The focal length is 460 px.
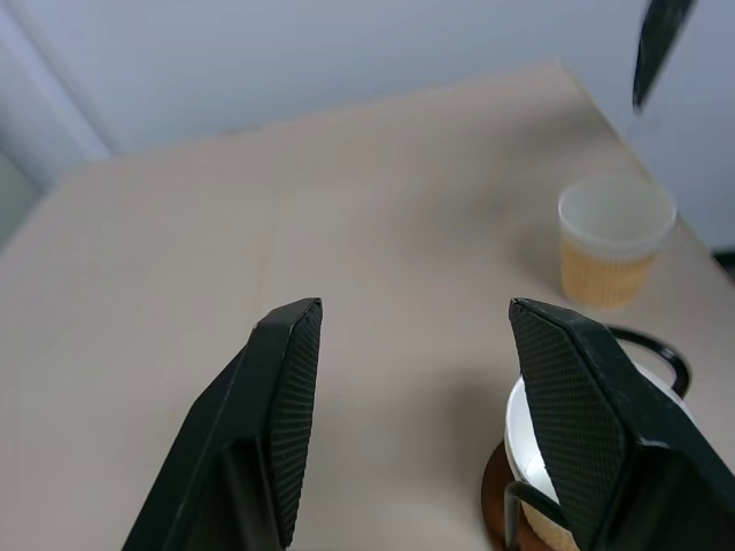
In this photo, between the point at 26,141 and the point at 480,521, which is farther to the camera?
the point at 26,141

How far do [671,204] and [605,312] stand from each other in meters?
0.094

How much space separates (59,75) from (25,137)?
0.146m

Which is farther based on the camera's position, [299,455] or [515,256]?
[515,256]

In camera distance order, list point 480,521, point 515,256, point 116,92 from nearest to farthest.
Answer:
point 480,521 → point 515,256 → point 116,92

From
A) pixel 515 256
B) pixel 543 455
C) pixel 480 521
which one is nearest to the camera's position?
pixel 543 455

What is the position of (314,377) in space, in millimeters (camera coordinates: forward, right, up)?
(91, -11, -20)

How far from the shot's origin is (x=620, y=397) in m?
0.062

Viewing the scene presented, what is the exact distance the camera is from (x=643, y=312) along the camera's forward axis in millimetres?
339

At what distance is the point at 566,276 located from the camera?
0.346 meters

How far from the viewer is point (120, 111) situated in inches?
33.18

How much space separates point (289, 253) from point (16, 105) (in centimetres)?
70.4

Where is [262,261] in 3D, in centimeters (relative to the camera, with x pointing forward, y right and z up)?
(47.4, -11.0, 1.8)

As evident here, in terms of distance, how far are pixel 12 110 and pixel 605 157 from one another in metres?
0.974

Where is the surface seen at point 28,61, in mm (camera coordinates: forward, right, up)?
(760, -579, 372)

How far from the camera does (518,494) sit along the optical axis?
0.591 feet

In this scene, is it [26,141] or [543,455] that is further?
[26,141]

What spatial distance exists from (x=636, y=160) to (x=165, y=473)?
19.82 inches

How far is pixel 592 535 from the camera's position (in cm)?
6.8

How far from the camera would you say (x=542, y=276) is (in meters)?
0.378

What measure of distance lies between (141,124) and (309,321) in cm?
93.2

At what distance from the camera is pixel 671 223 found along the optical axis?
0.284 metres

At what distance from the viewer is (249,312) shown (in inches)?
16.90
